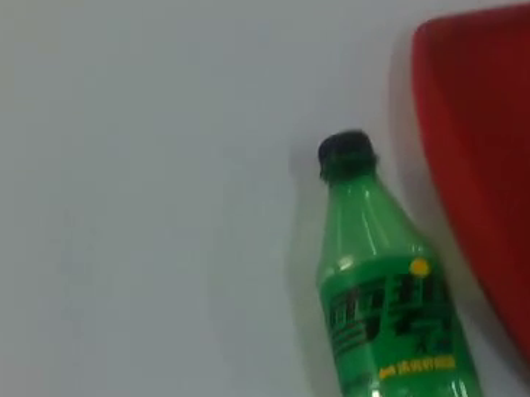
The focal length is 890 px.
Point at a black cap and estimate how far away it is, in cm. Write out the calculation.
Location: (343, 155)
Edges: (321, 163), (372, 146)
Span in the image = sqrt((372 - 321)**2 + (163 - 146)**2) = 54 px
Actual span ~ 2.8 cm
Distance = focal length * actual span / span in the image = 890 * 2.8 / 54 = 46.1 cm
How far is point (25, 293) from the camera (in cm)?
48.1
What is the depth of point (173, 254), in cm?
49.4
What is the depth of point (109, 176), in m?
0.515
